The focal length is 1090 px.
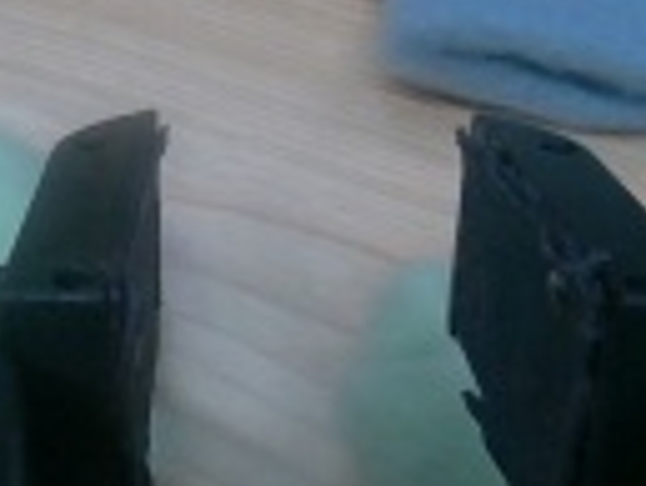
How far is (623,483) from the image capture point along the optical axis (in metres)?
0.077

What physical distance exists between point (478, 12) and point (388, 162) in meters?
0.030

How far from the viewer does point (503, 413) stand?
0.089 m

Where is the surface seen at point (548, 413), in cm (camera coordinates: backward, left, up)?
(-8.0, -1.6, -1.2)

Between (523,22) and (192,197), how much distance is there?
6.4 cm

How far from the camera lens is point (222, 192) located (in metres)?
0.191

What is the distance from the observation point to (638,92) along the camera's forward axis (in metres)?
0.187

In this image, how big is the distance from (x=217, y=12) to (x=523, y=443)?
0.147 m

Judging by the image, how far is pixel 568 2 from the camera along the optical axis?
19.1cm

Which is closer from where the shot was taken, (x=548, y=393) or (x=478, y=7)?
(x=548, y=393)

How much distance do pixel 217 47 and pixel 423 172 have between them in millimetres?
48

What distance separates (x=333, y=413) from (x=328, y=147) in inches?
1.97

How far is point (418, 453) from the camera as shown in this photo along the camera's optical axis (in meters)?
0.168

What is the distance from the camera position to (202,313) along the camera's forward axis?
179 mm

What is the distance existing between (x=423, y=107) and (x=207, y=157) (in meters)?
0.041

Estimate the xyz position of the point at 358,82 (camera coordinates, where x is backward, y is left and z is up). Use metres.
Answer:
(-0.204, -0.006, 0.030)

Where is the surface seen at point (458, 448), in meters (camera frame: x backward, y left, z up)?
(-0.168, -0.020, -0.030)

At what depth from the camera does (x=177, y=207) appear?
0.622 feet

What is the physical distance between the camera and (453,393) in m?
0.173
